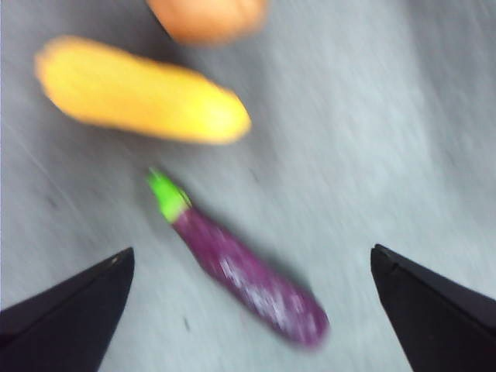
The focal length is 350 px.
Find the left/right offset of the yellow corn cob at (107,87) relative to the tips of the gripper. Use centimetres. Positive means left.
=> +9.2
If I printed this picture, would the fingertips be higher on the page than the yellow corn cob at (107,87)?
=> no
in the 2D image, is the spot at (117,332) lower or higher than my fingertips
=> lower
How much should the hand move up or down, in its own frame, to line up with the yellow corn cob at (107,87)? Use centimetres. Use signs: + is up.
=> +5.2
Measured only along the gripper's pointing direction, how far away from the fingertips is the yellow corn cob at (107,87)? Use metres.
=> 0.115
